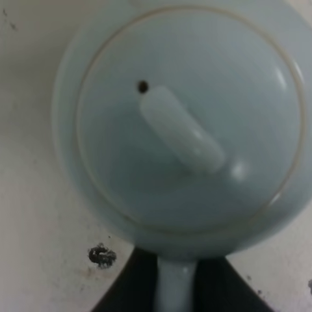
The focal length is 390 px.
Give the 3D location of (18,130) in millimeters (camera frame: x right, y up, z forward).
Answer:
(-58, 11, 169)

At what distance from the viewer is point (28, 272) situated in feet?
0.585

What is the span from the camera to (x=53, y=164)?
0.169 m

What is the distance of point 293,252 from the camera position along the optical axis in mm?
160

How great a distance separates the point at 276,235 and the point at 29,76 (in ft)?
0.394

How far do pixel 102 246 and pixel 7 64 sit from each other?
0.086 metres

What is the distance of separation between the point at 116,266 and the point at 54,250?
28 mm

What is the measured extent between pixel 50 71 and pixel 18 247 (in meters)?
0.078

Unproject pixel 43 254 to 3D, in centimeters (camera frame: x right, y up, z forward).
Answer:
(-4.9, -4.3, 17.6)

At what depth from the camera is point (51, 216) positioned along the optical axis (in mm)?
173

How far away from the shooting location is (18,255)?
0.178 meters

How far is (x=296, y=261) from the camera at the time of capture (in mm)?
160

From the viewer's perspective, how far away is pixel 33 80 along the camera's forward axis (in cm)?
16.5

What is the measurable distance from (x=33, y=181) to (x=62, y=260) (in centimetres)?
3.7

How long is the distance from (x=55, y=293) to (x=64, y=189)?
48 millimetres

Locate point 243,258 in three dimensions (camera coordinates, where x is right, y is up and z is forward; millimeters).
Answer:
(36, -42, 163)

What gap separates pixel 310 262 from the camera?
0.160 meters

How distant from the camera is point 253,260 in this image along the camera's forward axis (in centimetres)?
16.3
